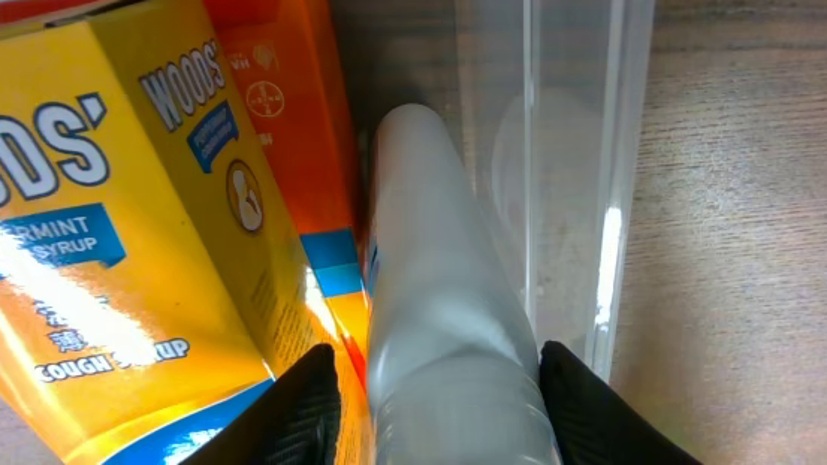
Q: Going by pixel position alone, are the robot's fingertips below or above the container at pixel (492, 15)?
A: Below
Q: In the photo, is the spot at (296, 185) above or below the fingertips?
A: Above
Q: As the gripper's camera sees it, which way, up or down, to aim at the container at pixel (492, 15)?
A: Up
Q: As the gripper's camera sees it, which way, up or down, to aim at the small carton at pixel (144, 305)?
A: Up
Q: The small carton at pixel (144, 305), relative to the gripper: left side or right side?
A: Left
